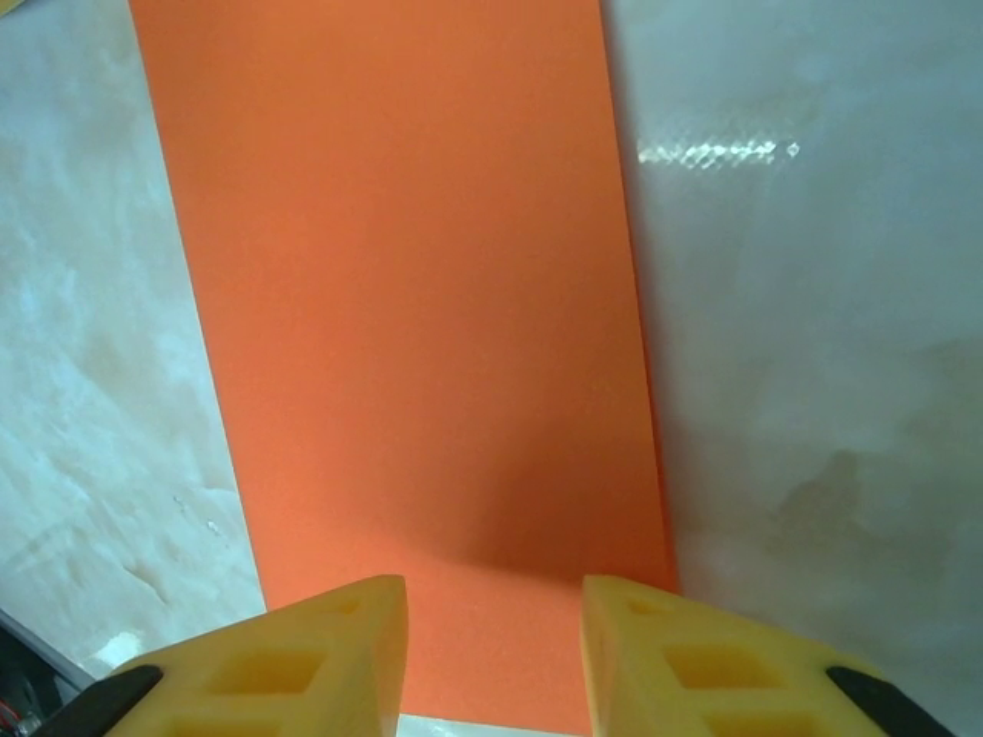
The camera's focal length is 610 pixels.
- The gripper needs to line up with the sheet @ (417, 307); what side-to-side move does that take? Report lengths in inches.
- 0.5 inches left
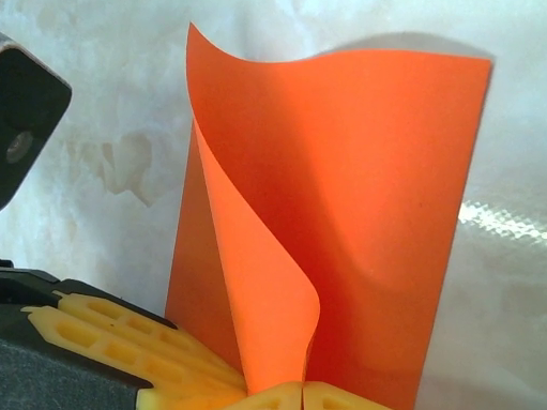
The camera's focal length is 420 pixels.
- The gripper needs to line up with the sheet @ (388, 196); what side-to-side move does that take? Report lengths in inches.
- 0.7 inches right
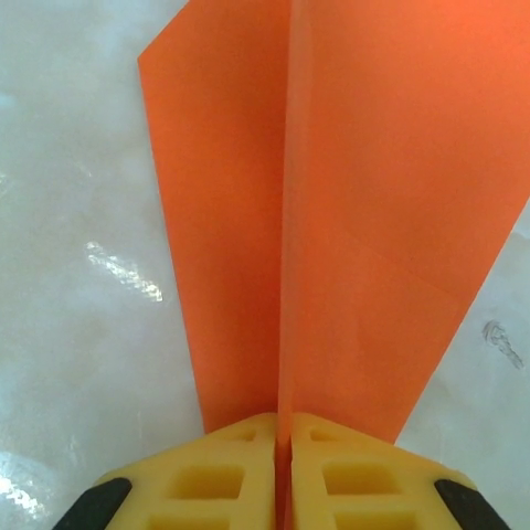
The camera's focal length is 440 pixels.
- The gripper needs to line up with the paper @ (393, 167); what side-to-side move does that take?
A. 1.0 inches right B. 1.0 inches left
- A.
